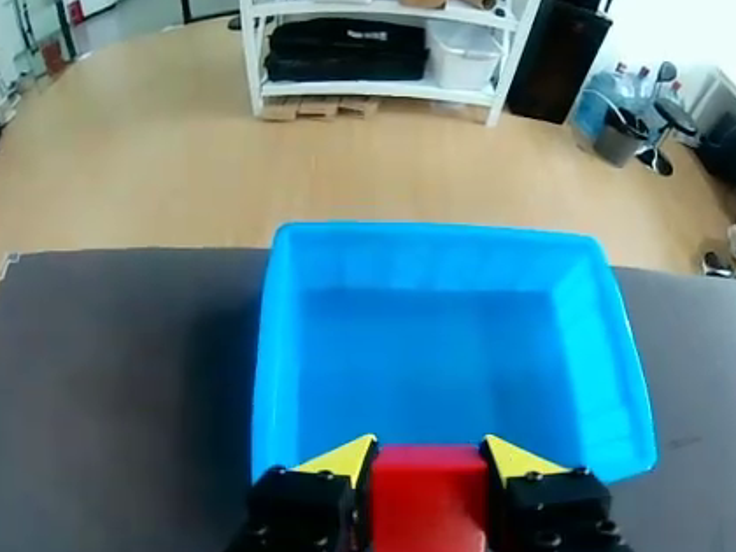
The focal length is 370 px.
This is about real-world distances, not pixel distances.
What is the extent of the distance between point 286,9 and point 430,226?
1.390 meters

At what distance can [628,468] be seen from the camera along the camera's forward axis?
14.8 centimetres

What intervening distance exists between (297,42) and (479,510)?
1717 mm

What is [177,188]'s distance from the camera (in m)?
1.334

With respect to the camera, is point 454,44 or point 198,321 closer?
point 198,321

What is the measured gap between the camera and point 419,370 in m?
0.250

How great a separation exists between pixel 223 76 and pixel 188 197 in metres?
0.999

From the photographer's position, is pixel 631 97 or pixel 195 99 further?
pixel 195 99

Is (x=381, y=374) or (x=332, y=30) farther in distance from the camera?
(x=332, y=30)

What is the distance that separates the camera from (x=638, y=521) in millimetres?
180

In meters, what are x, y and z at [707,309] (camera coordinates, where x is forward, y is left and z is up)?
(0.284, -0.379, -0.031)

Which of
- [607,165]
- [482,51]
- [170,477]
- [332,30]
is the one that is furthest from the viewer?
[607,165]

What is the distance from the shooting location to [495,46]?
4.360 ft

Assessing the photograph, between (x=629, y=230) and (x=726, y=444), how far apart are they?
54.88 inches

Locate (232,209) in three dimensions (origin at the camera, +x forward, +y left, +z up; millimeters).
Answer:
(1274, 501, 244)

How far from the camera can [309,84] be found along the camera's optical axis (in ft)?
4.816

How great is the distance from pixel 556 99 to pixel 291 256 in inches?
72.56

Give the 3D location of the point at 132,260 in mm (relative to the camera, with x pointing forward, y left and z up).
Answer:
(305, 230, 19)

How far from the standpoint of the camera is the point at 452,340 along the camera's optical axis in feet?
0.857

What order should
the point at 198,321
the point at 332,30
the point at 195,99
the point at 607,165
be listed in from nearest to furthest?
the point at 198,321
the point at 332,30
the point at 607,165
the point at 195,99

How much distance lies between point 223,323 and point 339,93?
149.3 cm

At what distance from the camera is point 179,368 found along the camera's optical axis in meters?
0.252

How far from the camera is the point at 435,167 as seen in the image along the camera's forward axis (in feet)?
4.624
